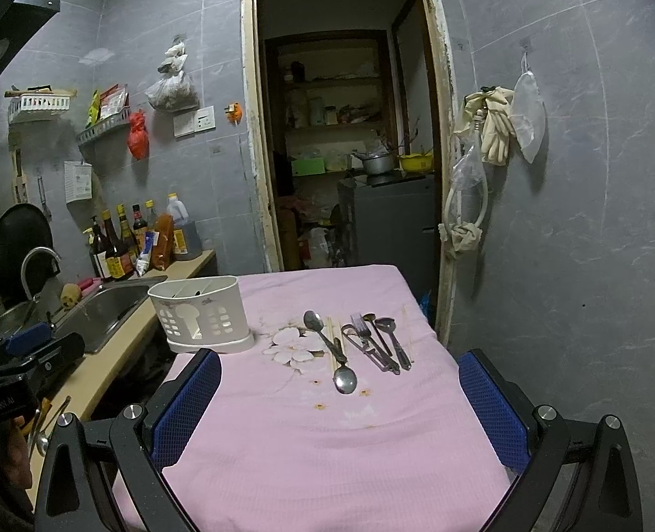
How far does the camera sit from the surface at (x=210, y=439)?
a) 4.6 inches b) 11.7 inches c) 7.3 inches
b
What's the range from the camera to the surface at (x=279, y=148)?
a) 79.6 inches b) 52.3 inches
a
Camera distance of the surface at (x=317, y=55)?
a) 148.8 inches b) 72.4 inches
b
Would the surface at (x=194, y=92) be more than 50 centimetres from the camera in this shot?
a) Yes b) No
a
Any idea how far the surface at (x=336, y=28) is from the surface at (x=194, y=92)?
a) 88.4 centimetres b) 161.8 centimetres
b
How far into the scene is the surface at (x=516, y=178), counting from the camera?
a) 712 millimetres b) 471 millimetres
a
